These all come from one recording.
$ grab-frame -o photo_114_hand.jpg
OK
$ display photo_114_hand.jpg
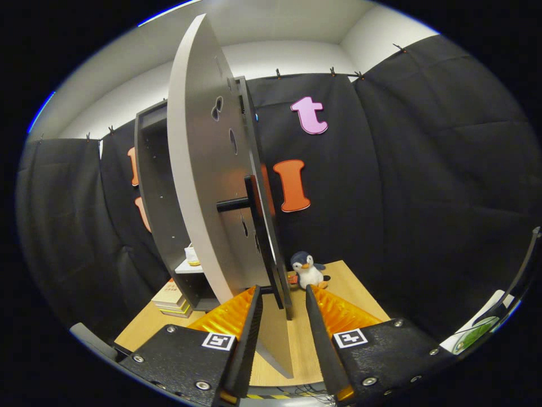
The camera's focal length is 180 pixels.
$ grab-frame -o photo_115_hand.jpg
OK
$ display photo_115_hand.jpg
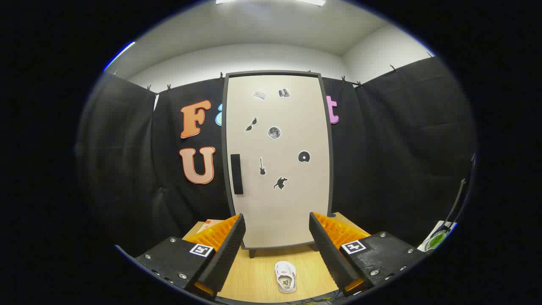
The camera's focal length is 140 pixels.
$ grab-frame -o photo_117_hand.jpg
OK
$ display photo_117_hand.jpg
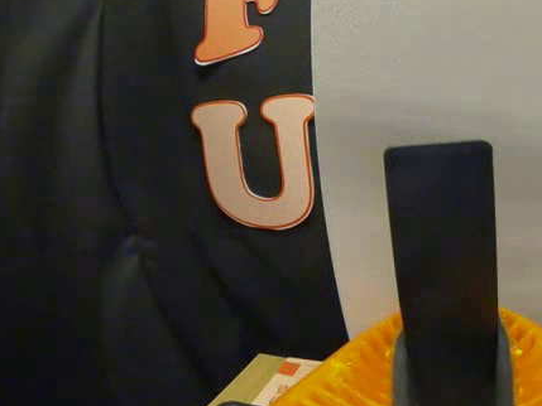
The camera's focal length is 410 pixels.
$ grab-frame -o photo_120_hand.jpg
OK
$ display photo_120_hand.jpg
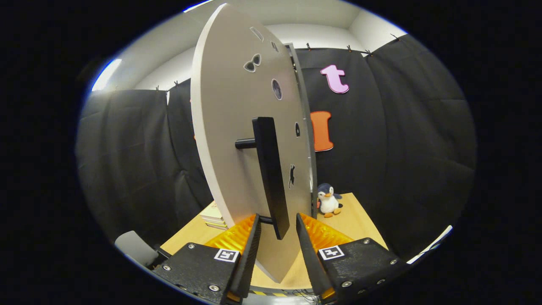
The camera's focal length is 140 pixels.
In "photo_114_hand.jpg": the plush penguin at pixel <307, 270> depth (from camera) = 0.703 m
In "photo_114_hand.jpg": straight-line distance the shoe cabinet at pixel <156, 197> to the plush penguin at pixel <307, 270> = 0.652 m
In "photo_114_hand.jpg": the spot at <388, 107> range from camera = 0.734 m
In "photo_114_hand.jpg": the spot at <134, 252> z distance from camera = 0.973 m
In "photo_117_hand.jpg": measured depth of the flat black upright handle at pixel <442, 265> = 0.124 m
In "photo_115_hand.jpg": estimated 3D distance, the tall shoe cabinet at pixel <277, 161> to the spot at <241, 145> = 0.126 m
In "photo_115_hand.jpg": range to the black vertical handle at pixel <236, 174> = 0.401 m
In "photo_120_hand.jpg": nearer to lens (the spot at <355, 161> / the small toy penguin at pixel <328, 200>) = The small toy penguin at pixel <328, 200>
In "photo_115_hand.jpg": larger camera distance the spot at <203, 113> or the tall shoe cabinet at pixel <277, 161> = The spot at <203, 113>
